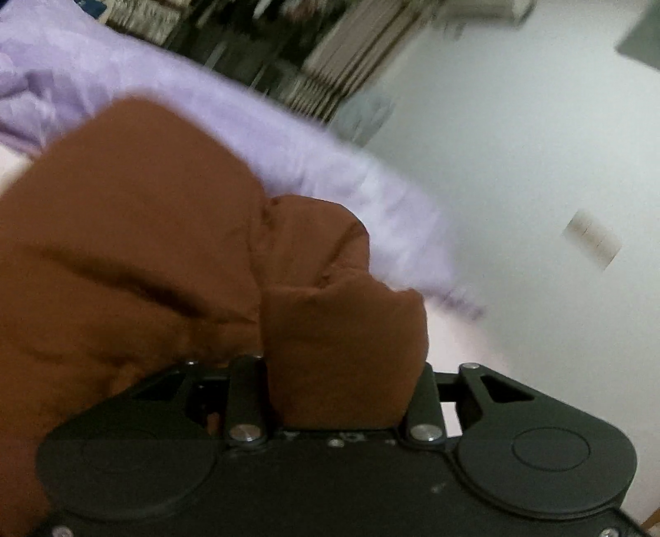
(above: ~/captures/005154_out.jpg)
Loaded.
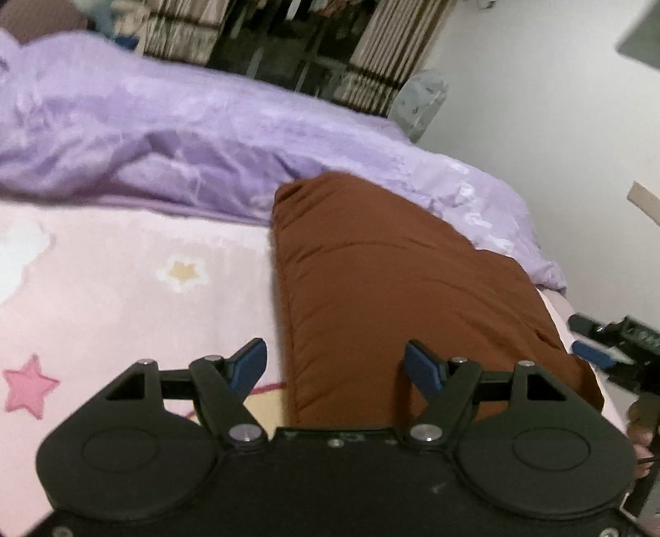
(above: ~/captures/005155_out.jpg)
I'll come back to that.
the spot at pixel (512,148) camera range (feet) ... 5
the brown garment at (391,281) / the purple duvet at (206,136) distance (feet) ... 1
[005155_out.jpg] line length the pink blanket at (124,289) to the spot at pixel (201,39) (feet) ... 7
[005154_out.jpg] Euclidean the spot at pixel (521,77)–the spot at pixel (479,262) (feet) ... 4
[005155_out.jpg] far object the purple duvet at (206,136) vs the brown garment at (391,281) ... purple duvet
